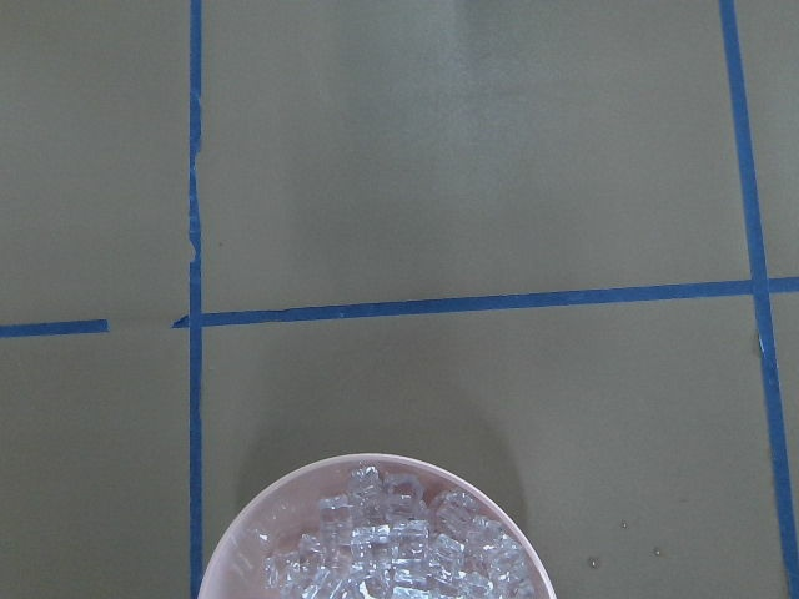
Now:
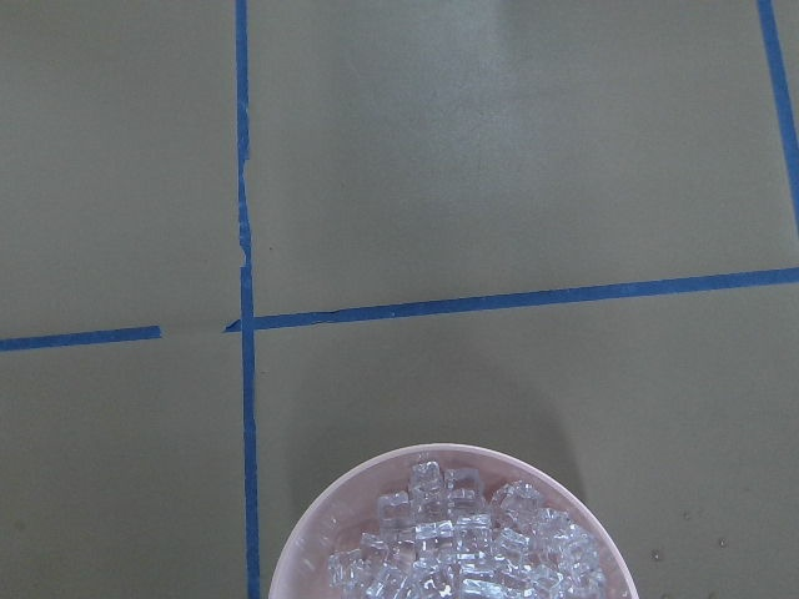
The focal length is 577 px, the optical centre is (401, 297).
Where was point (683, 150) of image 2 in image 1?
[638, 156]
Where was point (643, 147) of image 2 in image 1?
[598, 153]
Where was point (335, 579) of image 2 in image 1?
[271, 581]
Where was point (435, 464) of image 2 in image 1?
[373, 470]
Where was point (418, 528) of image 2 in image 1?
[356, 532]
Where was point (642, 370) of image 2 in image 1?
[587, 378]
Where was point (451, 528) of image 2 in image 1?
[387, 533]
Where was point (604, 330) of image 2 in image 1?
[551, 337]
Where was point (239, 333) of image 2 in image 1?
[186, 330]
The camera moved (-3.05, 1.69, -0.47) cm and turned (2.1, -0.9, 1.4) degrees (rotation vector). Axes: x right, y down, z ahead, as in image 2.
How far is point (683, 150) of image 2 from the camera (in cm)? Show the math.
In image 1: (638, 156)
Lens distortion: small
Corrected for the turn = (638, 156) rotated by (-2.1, 0.9, -1.4) degrees = (643, 172)
Parallax in x = 643 - 683 = -40 px
Pixels from centre = 643 - 401 = 242 px
Depth = (focal length * move right - pixels from centre * move ahead) / parallax = (577 * (-3.05) - 242 * (-0.47)) / (-40) = (-1759.85 - (-113.74)) / (-40) = -1646.11 / (-40) = 41.2 cm
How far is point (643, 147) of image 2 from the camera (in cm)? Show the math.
In image 1: (598, 153)
Lens distortion: small
Corrected for the turn = (598, 153) rotated by (-2.1, 0.9, -1.4) degrees = (603, 170)
Parallax in x = 603 - 643 = -40 px
Pixels from centre = 603 - 401 = 202 px
Depth = (focal length * move right - pixels from centre * move ahead) / parallax = (577 * (-3.05) - 202 * (-0.47)) / (-40) = (-1759.85 - (-94.94)) / (-40) = -1664.91 / (-40) = 41.6 cm
